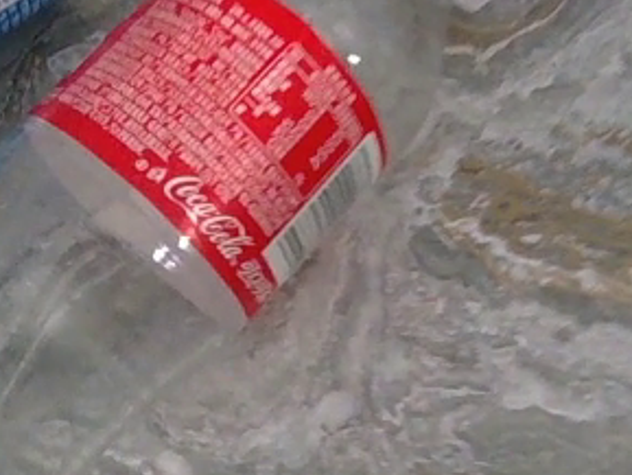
distance camera the Coca-Cola bottle at (197, 160)
(in centimeters) 15.5
What's the depth of the spot at (346, 473) in this frame? (in centimeters) 20.0
Which has more distance from the camera: the spot at (285, 171) or the spot at (534, 152)? spot at (534, 152)
